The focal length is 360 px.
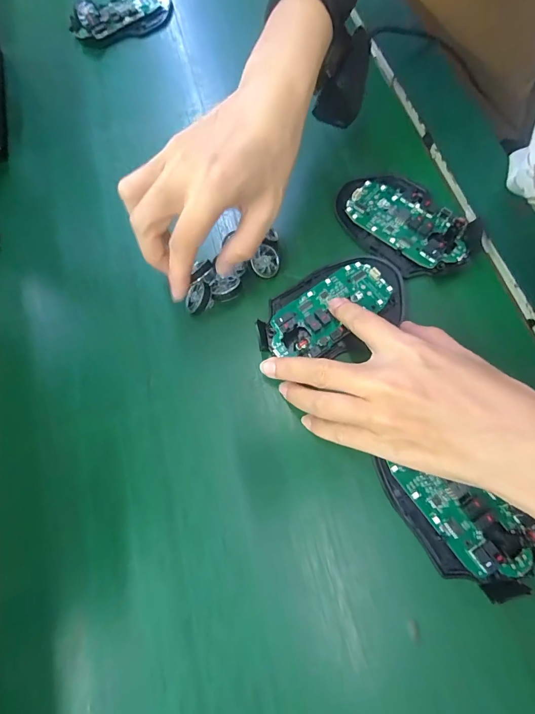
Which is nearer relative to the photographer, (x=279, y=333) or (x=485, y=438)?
(x=485, y=438)

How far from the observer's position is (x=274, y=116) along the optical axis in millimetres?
215

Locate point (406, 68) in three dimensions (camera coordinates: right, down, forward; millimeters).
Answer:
(145, -300, 373)

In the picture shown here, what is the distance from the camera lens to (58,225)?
1.116 feet

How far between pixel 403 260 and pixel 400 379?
0.420 feet

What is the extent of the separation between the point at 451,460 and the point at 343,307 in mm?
116

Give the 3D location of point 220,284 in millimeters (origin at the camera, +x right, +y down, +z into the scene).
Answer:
(-35, -55, 272)

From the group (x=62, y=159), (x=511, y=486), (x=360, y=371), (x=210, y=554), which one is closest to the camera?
(x=511, y=486)

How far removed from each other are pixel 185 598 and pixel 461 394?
0.215 metres

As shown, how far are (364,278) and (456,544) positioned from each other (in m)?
0.186

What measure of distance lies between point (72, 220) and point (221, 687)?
38.4 cm

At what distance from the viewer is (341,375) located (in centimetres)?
20.7

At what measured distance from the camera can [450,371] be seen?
185 mm

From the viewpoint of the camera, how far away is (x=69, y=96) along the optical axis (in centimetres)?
39.0

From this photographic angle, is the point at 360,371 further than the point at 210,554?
No

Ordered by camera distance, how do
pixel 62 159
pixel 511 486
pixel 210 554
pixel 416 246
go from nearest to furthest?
1. pixel 511 486
2. pixel 210 554
3. pixel 416 246
4. pixel 62 159

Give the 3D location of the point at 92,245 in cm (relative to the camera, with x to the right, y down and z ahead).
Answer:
(-16.1, -10.3, 33.2)

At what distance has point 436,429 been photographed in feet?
0.595

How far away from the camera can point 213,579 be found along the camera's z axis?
244mm

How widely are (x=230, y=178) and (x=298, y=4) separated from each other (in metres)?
0.123

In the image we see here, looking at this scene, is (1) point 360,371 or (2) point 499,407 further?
(1) point 360,371

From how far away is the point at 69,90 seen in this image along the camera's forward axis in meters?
0.395

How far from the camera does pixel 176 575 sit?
0.245 metres
